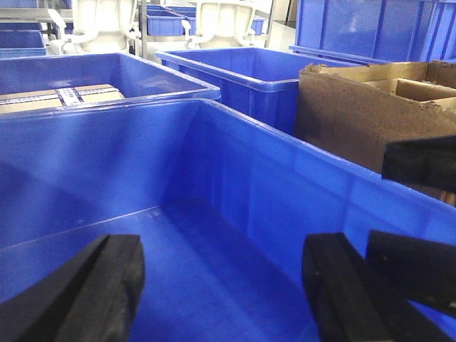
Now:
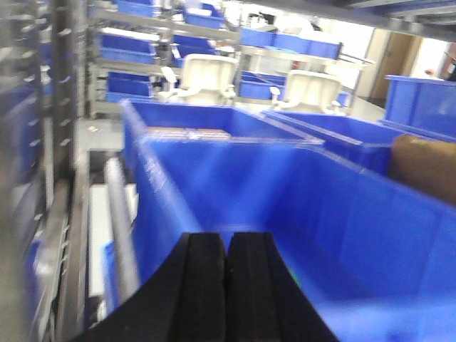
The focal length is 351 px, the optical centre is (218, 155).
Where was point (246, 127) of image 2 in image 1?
[137, 78]
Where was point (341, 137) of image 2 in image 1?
[245, 76]
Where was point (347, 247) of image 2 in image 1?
[254, 220]
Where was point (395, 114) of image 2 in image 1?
[305, 38]
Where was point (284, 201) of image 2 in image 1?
[181, 170]
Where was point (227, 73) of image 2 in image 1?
[128, 8]
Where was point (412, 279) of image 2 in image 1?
hidden
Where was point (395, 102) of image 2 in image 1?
[304, 24]
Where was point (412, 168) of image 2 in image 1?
[323, 104]
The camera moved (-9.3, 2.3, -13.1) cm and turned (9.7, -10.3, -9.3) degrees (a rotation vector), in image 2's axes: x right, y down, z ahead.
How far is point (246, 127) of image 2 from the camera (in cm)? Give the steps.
Same point in image 1: (137, 78)
Lens distortion: small
Without the rotation = (137, 78) rotated by (-9.7, 10.3, 9.3) degrees = (211, 133)
Shift in x = 211 - 246 = -35 px
Pixels from centre = 211 - 218 = -7 px
Depth = (focal length * move right - pixels from centre * move ahead) / shift = (351 * (-9.3) - (-7) * (-13.1)) / (-35) = (-3264.3 - 91.7) / (-35) = -3356 / (-35) = 95.9 cm
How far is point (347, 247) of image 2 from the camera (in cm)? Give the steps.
Same point in image 1: (254, 220)
Lens distortion: small
Without the rotation = (254, 220) rotated by (-9.7, 10.3, 9.3) degrees = (306, 298)
Shift in y = 298 - 247 = 51 px
Pixels from centre = 298 - 155 = 143 px
Depth = (focal length * move down - pixels from centre * move ahead) / shift = (351 * 2.3 - 143 * (-13.1)) / 51 = (807.3 - (-1873.3)) / 51 = 2680.6 / 51 = 52.6 cm
